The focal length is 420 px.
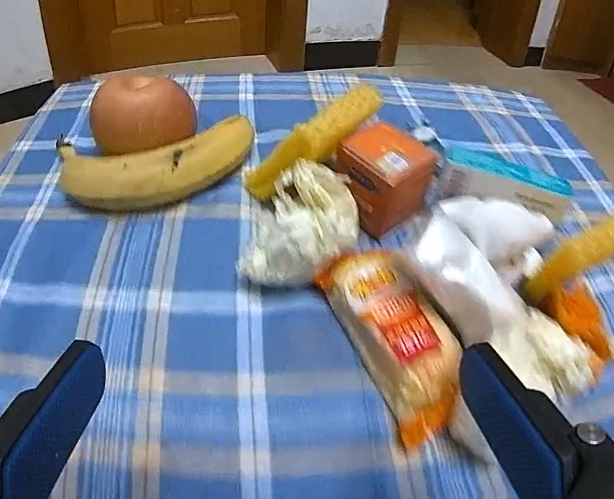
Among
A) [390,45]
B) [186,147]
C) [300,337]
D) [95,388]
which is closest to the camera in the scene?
[95,388]

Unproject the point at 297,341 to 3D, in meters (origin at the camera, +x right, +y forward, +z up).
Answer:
(-0.005, 0.206, -0.046)

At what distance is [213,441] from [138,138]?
0.186 metres

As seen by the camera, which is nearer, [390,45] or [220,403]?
[220,403]

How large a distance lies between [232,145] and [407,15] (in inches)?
103.09

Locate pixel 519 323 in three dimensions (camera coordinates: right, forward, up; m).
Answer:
(0.096, 0.171, -0.034)

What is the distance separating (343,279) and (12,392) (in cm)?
18.0

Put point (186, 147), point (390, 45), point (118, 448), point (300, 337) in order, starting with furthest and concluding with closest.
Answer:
point (390, 45), point (186, 147), point (300, 337), point (118, 448)

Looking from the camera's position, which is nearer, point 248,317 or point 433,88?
point 248,317

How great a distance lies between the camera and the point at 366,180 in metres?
0.231

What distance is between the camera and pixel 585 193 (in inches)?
12.09

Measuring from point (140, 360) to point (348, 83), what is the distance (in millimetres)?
319

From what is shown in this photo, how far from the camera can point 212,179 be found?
26.3 centimetres

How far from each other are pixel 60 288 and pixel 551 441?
0.779ft

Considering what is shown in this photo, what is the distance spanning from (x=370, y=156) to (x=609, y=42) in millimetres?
2973

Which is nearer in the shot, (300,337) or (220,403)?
(220,403)

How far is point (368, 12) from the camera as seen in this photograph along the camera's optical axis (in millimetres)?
1518

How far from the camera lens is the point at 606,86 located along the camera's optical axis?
208.3cm

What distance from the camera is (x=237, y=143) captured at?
0.271 m

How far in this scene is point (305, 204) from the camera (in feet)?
0.666

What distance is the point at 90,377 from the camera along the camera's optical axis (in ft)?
0.313

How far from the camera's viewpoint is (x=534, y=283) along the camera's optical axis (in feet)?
0.626

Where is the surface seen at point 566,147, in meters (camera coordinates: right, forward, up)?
(0.259, 0.352, 0.096)
